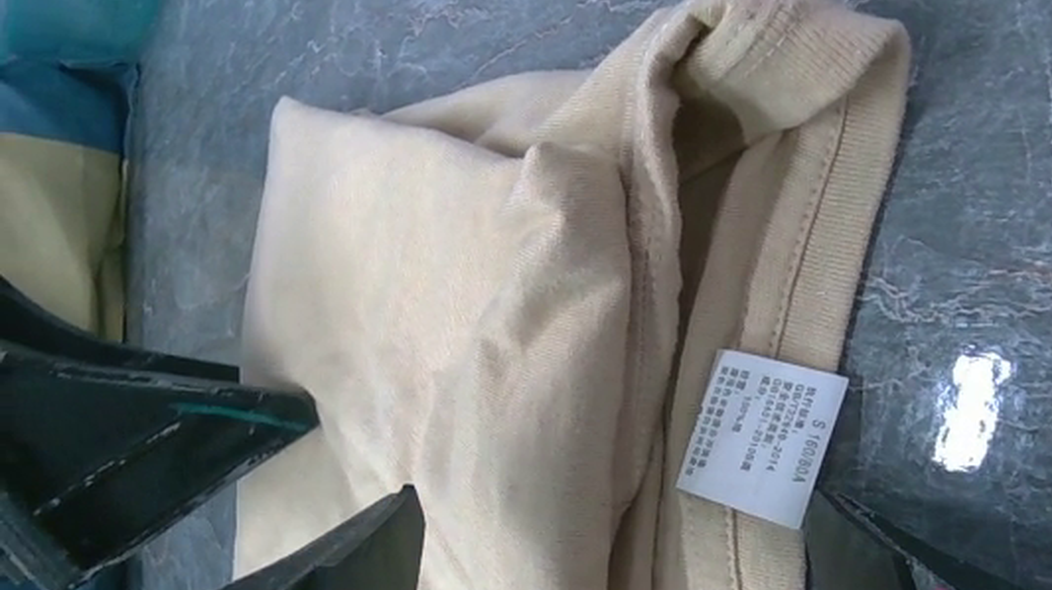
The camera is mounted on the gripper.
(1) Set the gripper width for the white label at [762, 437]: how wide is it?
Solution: 2.7 cm
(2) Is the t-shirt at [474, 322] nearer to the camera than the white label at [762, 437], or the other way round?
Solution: The white label
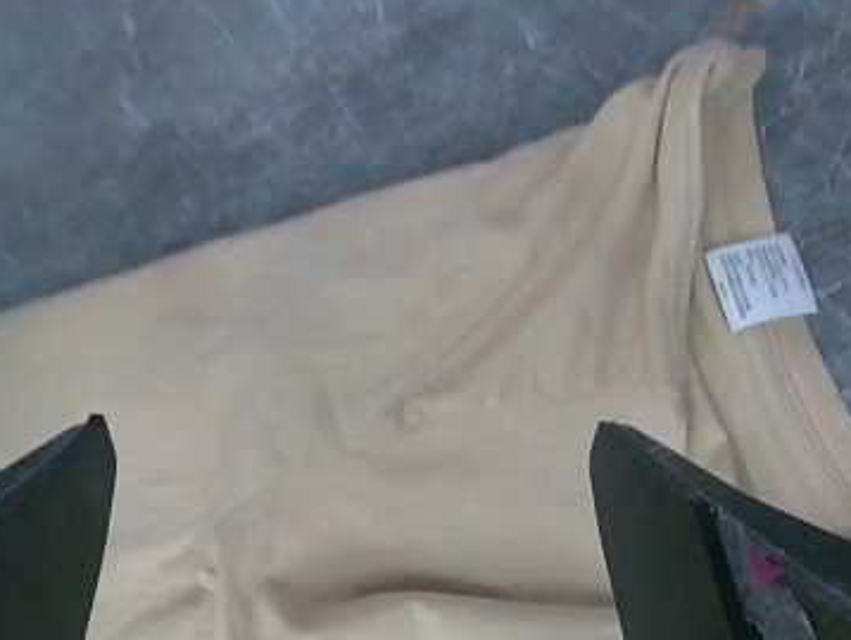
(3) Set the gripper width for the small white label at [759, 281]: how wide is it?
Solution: 3.1 cm
